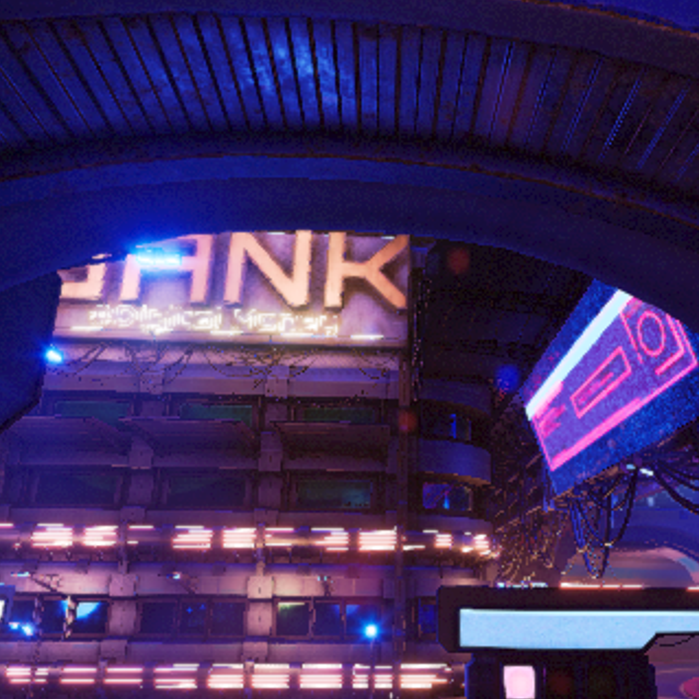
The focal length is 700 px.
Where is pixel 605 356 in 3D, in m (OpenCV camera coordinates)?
(6.86, 0.18, 17.90)

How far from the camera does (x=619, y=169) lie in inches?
258

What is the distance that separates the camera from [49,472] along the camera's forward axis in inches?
1147

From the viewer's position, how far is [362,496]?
92.9 feet

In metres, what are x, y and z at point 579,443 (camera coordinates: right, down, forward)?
(7.47, 3.03, 21.78)

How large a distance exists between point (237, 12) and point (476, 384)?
85.6ft

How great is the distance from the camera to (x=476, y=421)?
30885 mm

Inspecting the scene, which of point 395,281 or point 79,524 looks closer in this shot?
point 79,524

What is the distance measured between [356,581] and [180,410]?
10.0m

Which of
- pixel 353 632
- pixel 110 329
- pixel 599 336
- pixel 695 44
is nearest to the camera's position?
pixel 695 44

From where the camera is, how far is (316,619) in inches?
1059

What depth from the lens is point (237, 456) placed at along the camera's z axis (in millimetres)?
28403

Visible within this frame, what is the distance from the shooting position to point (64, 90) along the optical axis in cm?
639

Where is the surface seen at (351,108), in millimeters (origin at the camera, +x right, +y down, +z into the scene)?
(59, -2247, 6594)

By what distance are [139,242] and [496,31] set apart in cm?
624

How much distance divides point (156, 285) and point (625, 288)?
77.4 ft

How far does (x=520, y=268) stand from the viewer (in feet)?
62.2

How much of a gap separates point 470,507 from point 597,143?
2483 cm

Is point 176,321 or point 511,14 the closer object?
point 511,14

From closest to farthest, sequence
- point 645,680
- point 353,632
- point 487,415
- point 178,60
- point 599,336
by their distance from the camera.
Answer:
point 178,60 < point 645,680 < point 599,336 < point 353,632 < point 487,415

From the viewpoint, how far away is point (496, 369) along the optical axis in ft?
90.0

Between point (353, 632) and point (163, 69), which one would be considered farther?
point (353, 632)

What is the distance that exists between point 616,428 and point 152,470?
18140 millimetres
